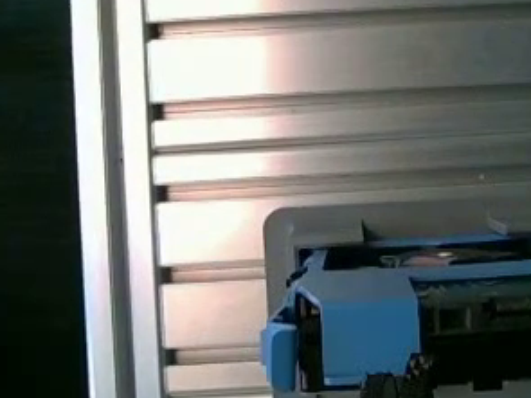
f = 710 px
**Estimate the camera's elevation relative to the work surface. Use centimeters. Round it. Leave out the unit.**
35

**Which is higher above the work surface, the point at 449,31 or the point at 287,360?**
point at 287,360

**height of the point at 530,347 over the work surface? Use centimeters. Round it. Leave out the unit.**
15

